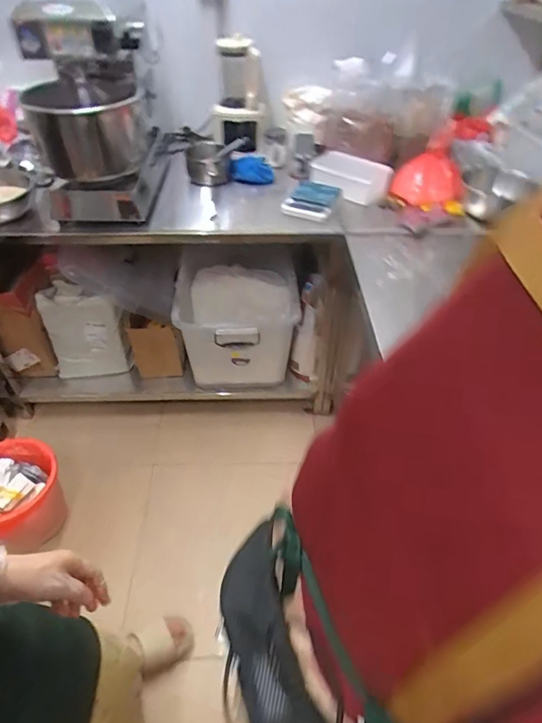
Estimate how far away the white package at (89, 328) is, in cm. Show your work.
Opposite edges: (62, 279), (83, 377)
Real size ~ 37.9 cm
Size in the image = sqrt((83 - 62)**2 + (377 - 279)**2) = 100 px
Focal length ~ 450 px
Distance from the camera = focal length * real size / size in the image = 450 * 37.9 / 100 = 170.6 cm
